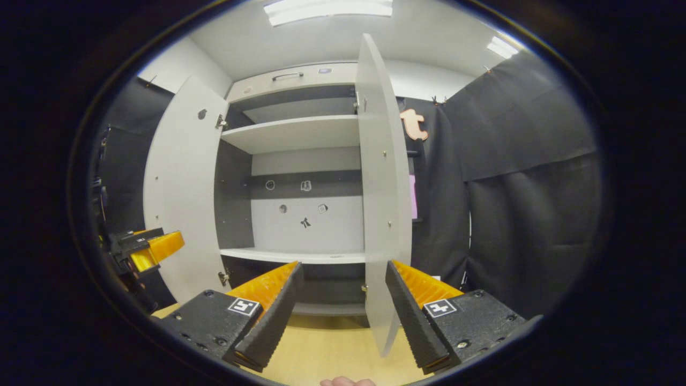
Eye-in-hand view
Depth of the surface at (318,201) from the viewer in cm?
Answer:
The camera is separated from the surface at (318,201) by 76.3 cm.
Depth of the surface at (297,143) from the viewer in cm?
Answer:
The camera is separated from the surface at (297,143) by 64.7 cm.
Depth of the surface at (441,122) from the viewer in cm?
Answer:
The camera is separated from the surface at (441,122) by 103.9 cm.
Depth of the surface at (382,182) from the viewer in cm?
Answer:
The camera is separated from the surface at (382,182) by 25.2 cm.
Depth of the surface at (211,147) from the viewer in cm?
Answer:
The camera is separated from the surface at (211,147) by 45.9 cm.
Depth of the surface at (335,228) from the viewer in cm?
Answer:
The camera is separated from the surface at (335,228) by 76.7 cm.
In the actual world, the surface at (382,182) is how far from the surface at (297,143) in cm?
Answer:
The distance from the surface at (382,182) to the surface at (297,143) is 51.6 cm.
